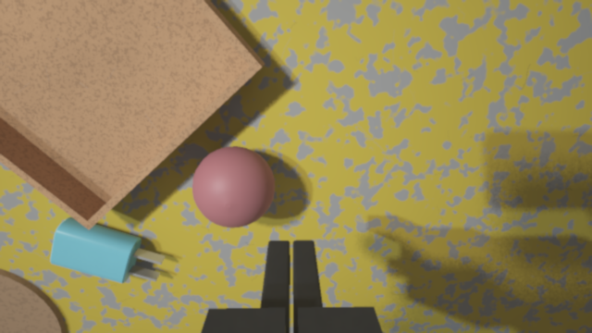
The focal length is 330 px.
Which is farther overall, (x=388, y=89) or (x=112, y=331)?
(x=112, y=331)

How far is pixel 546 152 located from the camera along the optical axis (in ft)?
0.594

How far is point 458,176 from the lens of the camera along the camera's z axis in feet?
0.606

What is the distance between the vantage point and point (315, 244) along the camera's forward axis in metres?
0.198

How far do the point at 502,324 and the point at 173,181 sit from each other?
0.778ft

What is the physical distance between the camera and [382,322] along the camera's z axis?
22.2cm

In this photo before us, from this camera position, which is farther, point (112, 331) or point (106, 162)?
point (112, 331)

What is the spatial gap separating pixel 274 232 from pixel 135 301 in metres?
0.102

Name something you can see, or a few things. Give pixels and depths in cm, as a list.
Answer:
- ball (233, 187): 14.2 cm
- tray (109, 91): 16.0 cm
- plug (101, 252): 17.7 cm

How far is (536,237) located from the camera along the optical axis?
0.201 m

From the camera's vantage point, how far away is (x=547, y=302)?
220 millimetres

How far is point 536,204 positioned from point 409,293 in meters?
0.093

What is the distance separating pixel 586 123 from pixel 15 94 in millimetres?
294

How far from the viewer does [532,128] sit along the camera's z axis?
17.6cm

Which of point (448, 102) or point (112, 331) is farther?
point (112, 331)

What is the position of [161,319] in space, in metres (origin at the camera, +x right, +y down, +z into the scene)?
(-0.089, 0.101, 0.215)

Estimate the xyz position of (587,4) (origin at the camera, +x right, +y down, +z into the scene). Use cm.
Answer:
(13.8, -7.7, 15.5)

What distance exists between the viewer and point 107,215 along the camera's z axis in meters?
0.187
